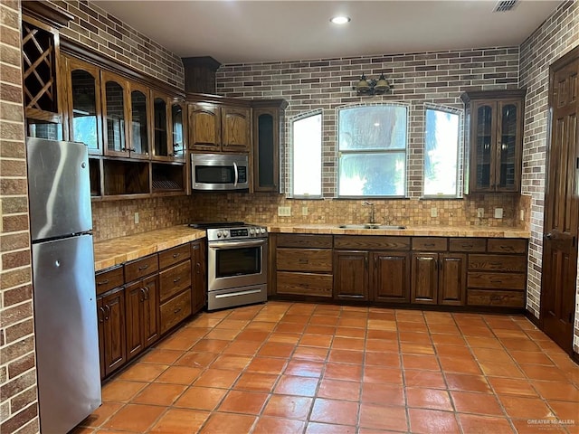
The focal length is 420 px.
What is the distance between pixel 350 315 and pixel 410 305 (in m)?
0.70

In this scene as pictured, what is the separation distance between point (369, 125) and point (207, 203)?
7.44ft

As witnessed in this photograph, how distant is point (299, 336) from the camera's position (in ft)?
12.4

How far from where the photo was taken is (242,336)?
12.3 ft

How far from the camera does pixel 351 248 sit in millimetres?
4566

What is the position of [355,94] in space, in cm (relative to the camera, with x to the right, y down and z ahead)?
(79, -146, 497)

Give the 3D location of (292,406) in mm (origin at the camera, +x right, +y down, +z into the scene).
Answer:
(20, 1175, 2592)

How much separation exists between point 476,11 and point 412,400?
10.5 ft

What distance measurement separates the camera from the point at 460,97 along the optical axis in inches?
187

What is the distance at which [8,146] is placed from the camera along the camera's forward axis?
71.7 inches

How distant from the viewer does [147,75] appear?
3756 mm

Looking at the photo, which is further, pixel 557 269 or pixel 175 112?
pixel 175 112

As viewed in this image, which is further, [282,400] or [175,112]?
[175,112]

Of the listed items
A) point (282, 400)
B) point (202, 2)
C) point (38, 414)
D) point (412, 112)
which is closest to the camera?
point (38, 414)

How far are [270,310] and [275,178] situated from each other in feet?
5.00

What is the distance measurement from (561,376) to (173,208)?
403 centimetres

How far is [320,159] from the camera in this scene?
5.15 m

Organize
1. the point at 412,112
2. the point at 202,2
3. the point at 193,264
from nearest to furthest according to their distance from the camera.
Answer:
the point at 202,2
the point at 193,264
the point at 412,112

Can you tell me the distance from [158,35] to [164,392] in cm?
335

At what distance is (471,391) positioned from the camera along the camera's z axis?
109 inches

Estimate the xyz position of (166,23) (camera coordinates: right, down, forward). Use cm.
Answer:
(-114, -180, 388)

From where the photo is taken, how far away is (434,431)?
2.32 m

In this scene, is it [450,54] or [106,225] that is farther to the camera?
[450,54]
